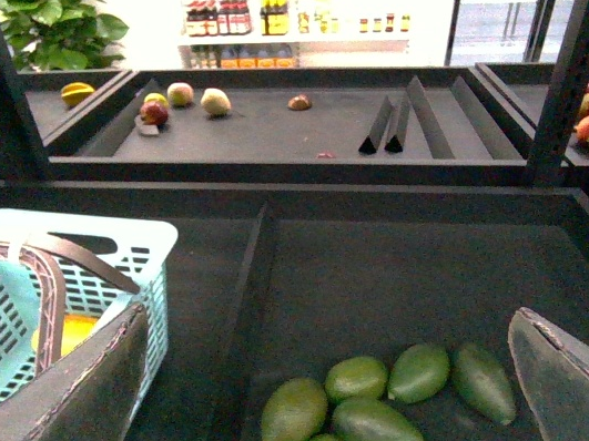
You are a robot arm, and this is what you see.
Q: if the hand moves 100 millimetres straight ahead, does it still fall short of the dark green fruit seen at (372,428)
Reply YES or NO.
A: YES
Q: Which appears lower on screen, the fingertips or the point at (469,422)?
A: In the photo, the point at (469,422) appears lower than the fingertips.
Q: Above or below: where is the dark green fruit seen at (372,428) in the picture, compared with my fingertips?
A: The dark green fruit seen at (372,428) appears below the fingertips in the picture.
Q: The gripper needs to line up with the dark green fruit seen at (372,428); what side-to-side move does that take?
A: For the dark green fruit seen at (372,428): 7.6 centimetres right.
